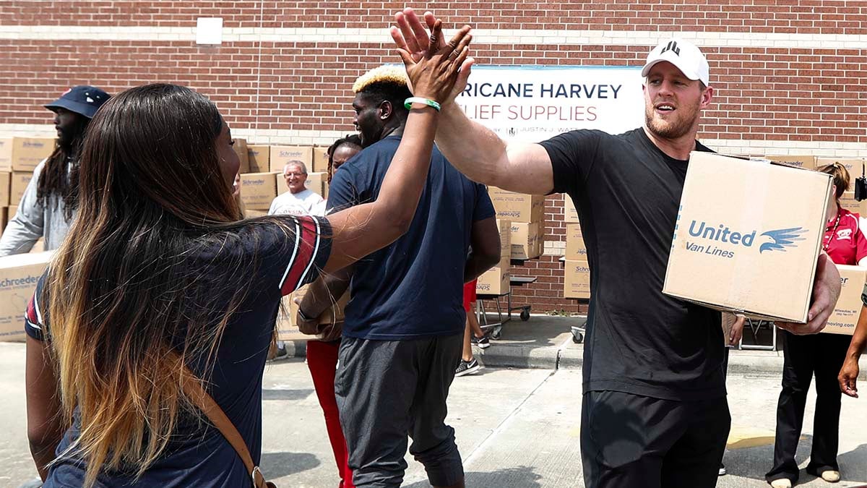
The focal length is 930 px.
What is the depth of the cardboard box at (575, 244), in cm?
979.7
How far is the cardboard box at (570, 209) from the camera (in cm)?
981.2
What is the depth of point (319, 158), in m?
11.18
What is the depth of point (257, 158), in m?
11.48
